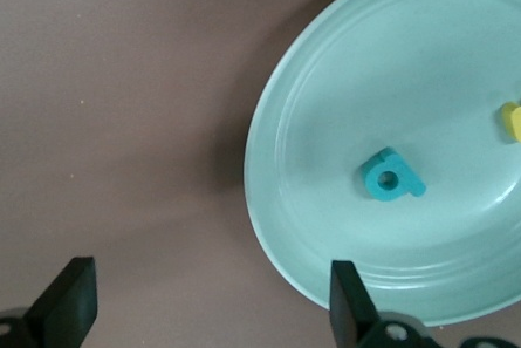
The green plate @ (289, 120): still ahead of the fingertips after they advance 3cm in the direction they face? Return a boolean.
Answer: true
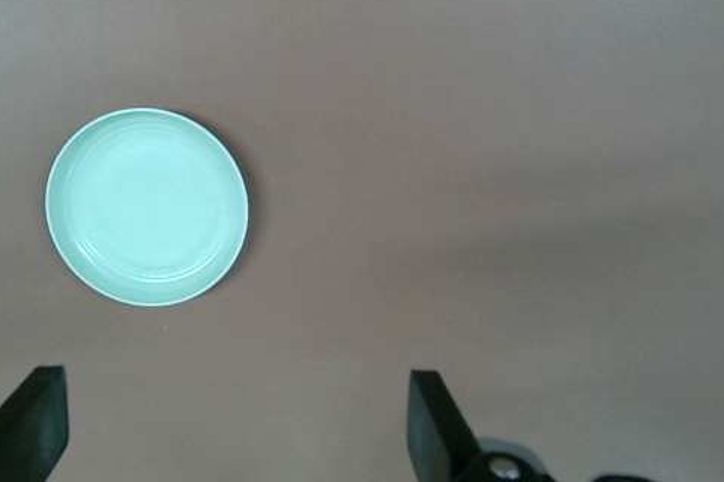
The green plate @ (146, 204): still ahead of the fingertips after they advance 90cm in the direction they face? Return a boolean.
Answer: false
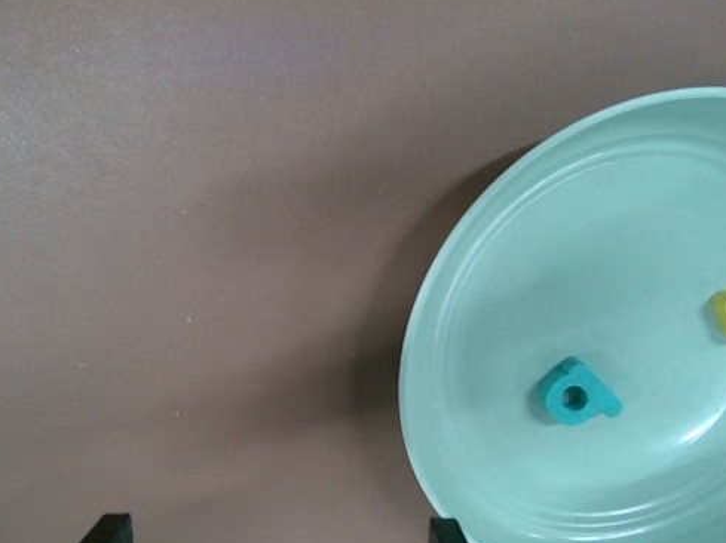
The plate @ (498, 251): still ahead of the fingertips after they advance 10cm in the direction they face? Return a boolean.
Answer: false
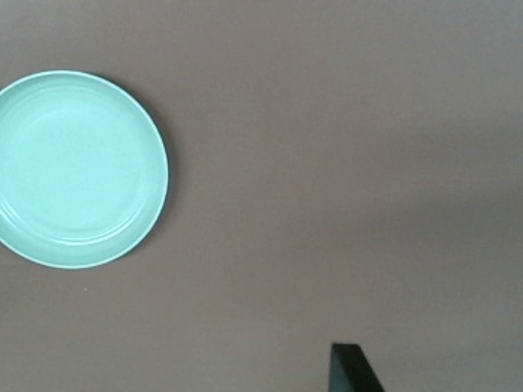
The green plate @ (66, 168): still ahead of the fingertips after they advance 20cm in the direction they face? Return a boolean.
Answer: true
